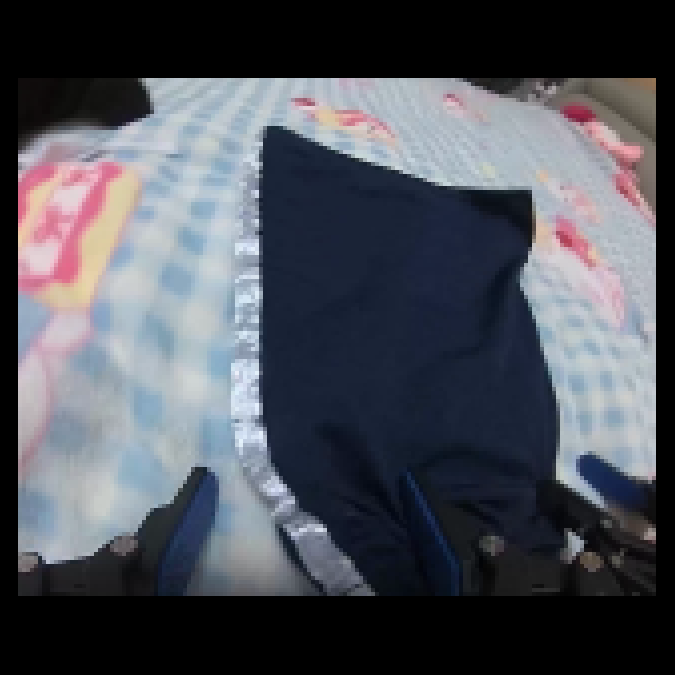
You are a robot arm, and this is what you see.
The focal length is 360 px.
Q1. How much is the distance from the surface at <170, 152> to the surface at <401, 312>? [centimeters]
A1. 17.3

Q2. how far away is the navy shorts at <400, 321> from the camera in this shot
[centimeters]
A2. 16.5

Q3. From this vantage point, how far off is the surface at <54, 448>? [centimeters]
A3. 7.7

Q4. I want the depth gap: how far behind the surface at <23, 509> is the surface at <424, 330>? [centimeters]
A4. 10.5

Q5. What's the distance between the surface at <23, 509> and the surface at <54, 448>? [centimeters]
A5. 2.2

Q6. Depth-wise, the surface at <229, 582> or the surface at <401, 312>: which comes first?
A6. surface at <229, 582>

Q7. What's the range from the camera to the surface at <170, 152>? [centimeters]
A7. 19.0

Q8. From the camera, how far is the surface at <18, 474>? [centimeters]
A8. 6.5

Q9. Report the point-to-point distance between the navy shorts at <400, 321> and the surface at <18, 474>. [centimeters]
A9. 16.0

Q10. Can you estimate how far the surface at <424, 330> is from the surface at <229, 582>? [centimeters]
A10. 13.3

